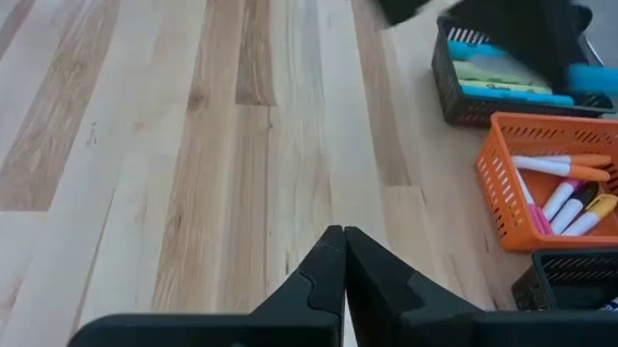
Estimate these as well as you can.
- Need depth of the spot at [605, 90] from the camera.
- about 7.4 in
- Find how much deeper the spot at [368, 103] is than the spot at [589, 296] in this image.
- about 3.1 in
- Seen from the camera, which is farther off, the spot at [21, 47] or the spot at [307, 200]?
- the spot at [21, 47]
